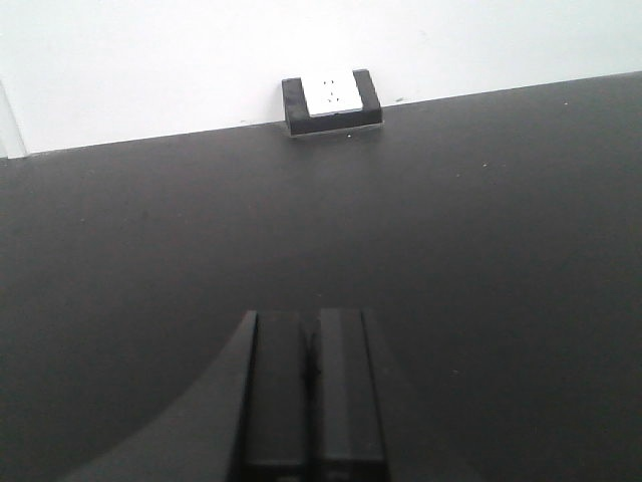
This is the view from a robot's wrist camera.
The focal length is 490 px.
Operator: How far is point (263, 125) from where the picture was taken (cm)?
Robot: about 83.8 centimeters
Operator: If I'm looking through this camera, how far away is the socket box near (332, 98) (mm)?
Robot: about 780 millimeters
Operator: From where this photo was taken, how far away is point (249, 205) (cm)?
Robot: about 57.2 centimeters
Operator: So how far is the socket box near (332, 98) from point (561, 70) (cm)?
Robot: about 42.6 centimeters
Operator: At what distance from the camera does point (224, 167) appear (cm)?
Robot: about 68.5 centimeters
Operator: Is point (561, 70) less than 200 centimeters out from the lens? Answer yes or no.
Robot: yes
